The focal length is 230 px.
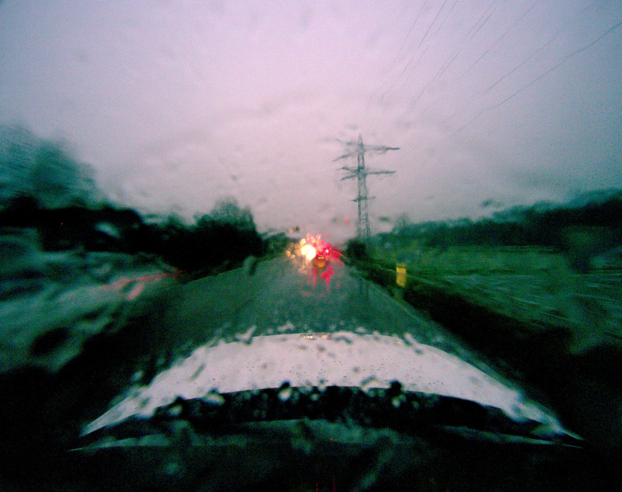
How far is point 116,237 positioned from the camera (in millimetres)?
12674

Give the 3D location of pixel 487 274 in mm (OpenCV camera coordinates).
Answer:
(19194, 3257, 26004)

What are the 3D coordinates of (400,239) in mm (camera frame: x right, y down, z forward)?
(3103, -181, 8440)

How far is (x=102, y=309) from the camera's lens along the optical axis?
3073mm

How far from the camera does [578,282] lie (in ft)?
64.8

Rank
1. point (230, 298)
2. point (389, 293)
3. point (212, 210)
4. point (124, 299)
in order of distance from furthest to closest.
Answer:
point (212, 210)
point (389, 293)
point (230, 298)
point (124, 299)

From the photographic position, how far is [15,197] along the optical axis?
9314 millimetres

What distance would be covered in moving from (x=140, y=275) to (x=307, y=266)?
1589cm

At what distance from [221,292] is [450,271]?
97.7 feet

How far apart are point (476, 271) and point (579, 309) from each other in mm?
18318

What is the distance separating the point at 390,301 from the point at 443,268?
100ft

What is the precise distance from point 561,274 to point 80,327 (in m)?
36.6

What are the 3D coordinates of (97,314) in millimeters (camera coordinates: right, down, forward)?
(-2819, 887, 3016)

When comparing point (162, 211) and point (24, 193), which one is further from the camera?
point (162, 211)

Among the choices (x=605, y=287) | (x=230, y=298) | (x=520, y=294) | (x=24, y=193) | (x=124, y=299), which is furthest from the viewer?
(x=605, y=287)

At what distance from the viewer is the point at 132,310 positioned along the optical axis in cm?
356

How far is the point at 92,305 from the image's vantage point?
2.97 meters

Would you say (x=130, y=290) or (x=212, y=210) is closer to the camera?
(x=130, y=290)

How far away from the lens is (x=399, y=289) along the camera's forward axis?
8.03 metres

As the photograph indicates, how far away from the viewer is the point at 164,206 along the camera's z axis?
17.6 m

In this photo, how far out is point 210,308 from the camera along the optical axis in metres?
5.87

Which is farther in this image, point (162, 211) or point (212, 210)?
point (212, 210)

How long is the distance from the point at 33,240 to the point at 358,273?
1366 centimetres
